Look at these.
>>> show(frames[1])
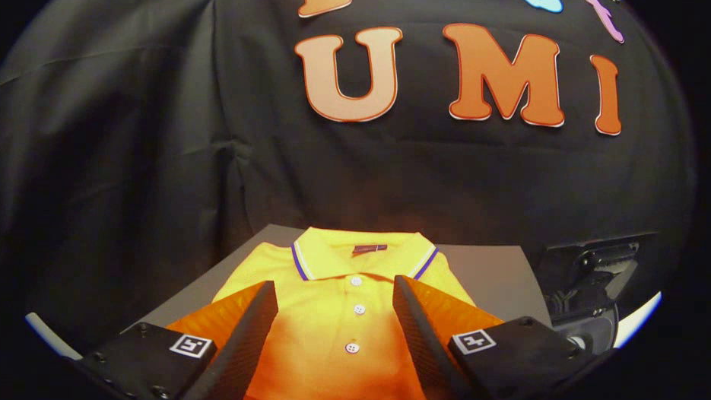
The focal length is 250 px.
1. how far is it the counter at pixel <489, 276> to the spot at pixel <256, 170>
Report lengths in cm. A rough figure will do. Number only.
79
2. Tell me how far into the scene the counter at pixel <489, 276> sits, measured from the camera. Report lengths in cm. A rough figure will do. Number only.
26
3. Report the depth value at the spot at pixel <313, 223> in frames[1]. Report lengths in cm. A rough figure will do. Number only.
92
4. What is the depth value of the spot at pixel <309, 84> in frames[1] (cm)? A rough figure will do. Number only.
67
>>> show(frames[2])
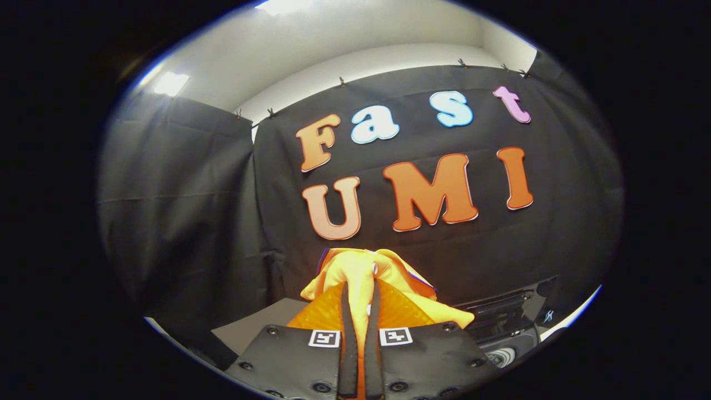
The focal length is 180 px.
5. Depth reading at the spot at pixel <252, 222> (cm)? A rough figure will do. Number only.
86
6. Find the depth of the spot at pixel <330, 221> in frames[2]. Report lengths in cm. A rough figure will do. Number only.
86
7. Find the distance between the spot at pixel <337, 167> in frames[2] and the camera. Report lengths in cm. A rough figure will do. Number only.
85
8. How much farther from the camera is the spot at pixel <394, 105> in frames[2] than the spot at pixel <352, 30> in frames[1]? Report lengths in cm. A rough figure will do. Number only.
23
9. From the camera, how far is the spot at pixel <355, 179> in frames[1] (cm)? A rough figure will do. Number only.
78
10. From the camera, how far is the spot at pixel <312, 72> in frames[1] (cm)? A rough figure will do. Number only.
65
